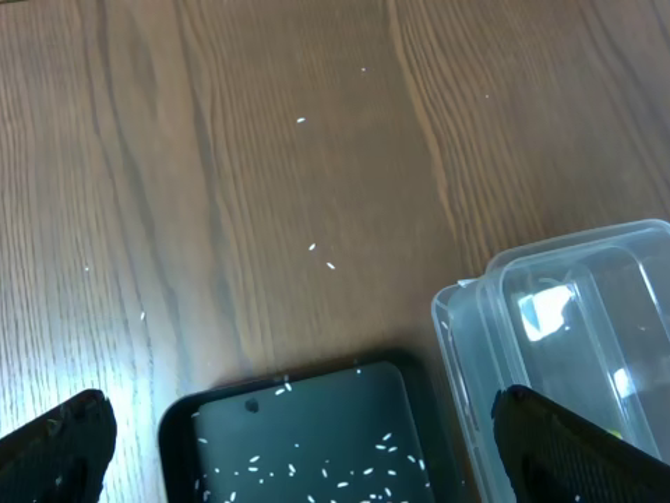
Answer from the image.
1. Let me check the distance from the surface at <425, 210> to the surface at <120, 27>. Use inches.
12.1 in or so.
2. Let me check the distance from the surface at <476, 419> to the surface at <155, 292>. Use inches.
10.2 in or so.
3. Let me check the distance from the surface at <358, 112> to the surface at <184, 317>. Use inches.
8.8 in or so.
4. Give me the range from the camera to the surface at <425, 210>. Use inches.
That's 15.1 in.
5. camera to the surface at <120, 27> distance pls
Use inches.
It's about 15.0 in away.
6. depth of the surface at <476, 419>
Use inches.
Its depth is about 13.5 in.
7. For this photo, is the surface at <155, 292> or the surface at <483, 207> closer to the camera?
The surface at <155, 292> is closer to the camera.
8. Need to know if the surface at <358, 112> is further from the camera than the surface at <184, 317>.
yes
